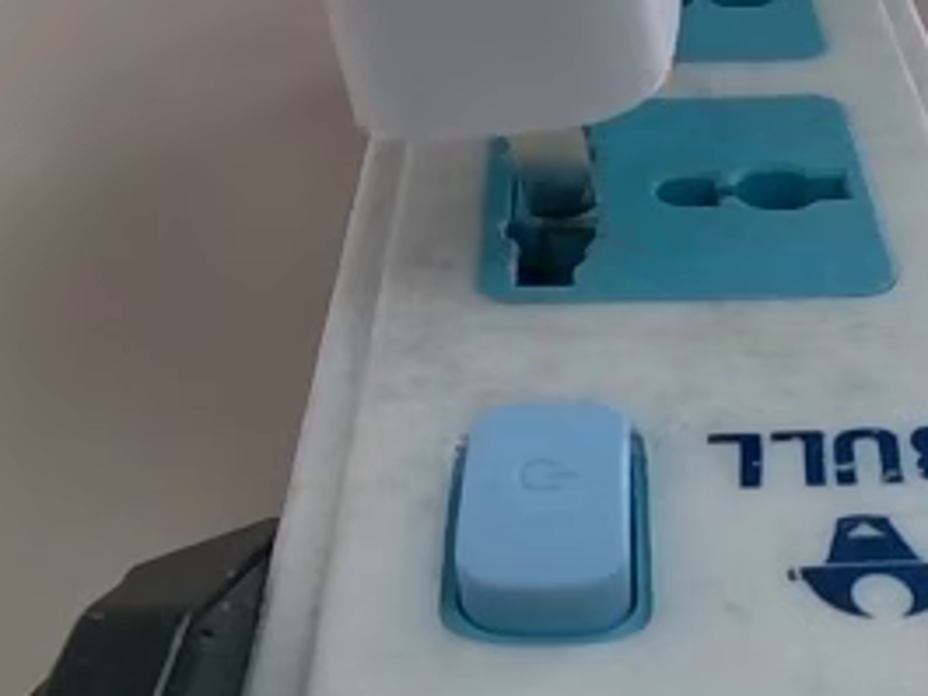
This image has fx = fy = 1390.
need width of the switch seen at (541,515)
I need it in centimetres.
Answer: The true width of the switch seen at (541,515) is 1.1 centimetres.
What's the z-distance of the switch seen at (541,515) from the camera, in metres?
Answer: In camera coordinates, the switch seen at (541,515) has a depth of 0.088 metres.
